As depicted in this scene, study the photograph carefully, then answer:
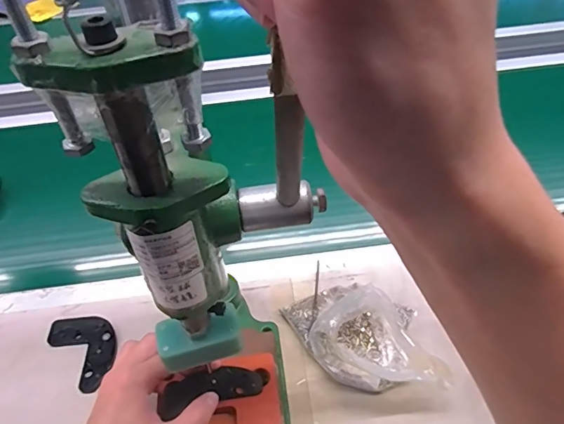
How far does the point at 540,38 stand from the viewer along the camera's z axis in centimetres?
95.4

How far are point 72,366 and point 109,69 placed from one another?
0.39m

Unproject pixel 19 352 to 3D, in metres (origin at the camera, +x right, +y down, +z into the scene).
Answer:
(-0.280, 0.151, 0.487)

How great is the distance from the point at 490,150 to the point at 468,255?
0.093 feet

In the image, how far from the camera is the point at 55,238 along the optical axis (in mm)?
1126

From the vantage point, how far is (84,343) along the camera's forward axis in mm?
485

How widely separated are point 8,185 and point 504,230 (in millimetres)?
1125

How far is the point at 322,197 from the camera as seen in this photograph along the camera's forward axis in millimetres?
287

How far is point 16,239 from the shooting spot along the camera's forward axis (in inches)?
43.28

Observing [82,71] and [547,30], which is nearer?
[82,71]

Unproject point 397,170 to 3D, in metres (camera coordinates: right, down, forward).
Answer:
(0.028, -0.010, 0.112)

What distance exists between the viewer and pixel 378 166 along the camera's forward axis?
11.1 centimetres

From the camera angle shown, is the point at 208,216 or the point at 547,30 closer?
the point at 208,216

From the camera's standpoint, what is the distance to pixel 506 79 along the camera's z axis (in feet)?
3.50

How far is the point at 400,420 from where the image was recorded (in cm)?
41.4

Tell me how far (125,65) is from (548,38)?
1032 mm

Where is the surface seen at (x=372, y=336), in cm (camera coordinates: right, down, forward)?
(9.2, 12.7, 46.2)

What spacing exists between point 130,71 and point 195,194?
0.07m

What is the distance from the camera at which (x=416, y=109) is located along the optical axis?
0.10 m

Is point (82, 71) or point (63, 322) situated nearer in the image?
point (82, 71)

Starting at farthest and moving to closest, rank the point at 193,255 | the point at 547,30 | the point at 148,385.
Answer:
the point at 547,30 → the point at 148,385 → the point at 193,255

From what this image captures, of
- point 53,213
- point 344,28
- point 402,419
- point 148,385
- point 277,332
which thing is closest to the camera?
point 344,28

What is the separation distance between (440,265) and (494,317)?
0.070ft
